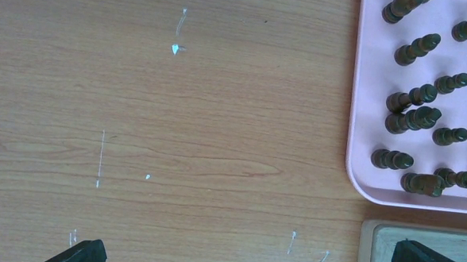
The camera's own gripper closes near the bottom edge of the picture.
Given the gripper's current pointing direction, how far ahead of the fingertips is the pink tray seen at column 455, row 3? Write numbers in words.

two hundred twenty-four millimetres

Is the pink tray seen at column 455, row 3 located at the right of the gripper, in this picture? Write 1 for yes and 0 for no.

1

